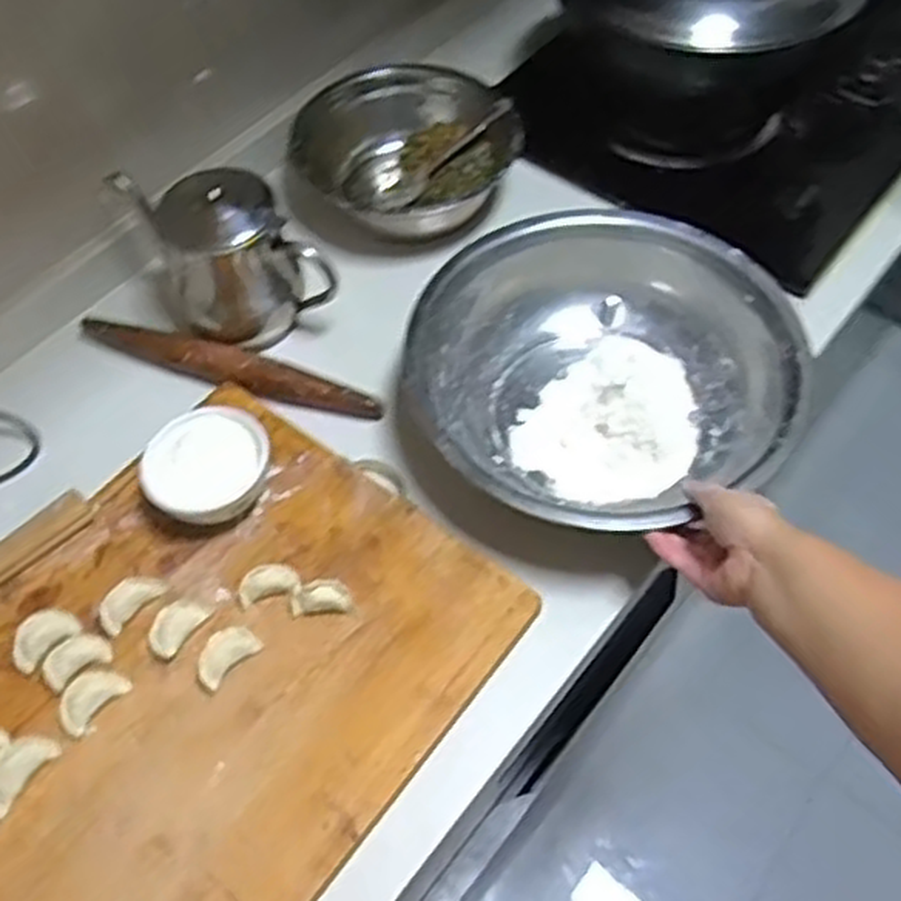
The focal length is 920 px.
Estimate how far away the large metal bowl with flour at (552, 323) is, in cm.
79.6
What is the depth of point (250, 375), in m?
0.821
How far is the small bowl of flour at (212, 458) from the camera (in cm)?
73.8
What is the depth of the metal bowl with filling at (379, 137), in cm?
95.8
